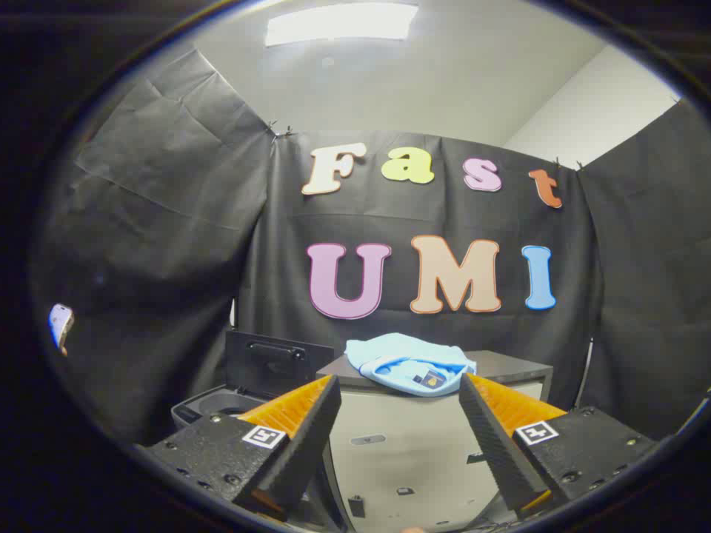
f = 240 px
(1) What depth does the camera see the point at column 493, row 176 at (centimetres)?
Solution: 83.1 centimetres
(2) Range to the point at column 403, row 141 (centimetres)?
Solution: 93.6 centimetres
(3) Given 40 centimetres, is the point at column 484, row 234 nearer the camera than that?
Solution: nope
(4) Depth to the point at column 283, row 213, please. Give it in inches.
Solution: 35.5 inches
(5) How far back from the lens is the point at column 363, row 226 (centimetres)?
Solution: 84.3 centimetres
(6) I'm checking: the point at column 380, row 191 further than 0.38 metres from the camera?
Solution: yep
